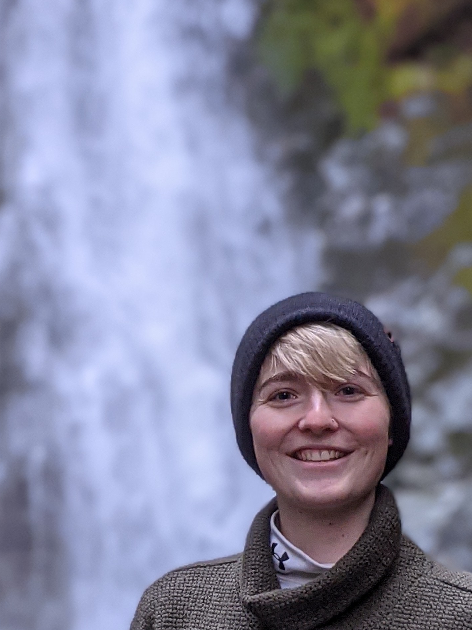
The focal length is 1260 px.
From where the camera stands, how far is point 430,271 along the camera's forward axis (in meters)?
5.86

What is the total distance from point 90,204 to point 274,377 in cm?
495

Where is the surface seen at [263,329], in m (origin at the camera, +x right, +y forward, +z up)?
(0.03, 1.42, -0.02)

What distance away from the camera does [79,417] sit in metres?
6.12

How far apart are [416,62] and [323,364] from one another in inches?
192

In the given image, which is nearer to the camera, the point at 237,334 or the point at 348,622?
the point at 348,622

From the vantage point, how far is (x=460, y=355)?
5.74m

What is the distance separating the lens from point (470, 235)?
5880mm

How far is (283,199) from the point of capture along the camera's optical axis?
6.14 meters

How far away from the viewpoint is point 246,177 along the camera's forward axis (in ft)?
20.4

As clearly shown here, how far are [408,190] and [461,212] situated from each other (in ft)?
0.87

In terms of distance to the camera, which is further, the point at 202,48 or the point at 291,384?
the point at 202,48

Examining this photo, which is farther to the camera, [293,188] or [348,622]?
[293,188]

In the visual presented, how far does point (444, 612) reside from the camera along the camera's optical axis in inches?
51.4

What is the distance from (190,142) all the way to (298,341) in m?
4.98

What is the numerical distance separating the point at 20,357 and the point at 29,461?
51 cm

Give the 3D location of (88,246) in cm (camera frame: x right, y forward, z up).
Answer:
(-73, 621, 33)

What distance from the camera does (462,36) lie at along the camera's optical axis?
19.9ft

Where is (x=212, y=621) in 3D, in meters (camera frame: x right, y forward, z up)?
(-0.03, 1.41, -0.34)

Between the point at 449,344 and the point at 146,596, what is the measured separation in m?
4.42

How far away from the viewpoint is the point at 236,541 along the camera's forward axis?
5.79 m
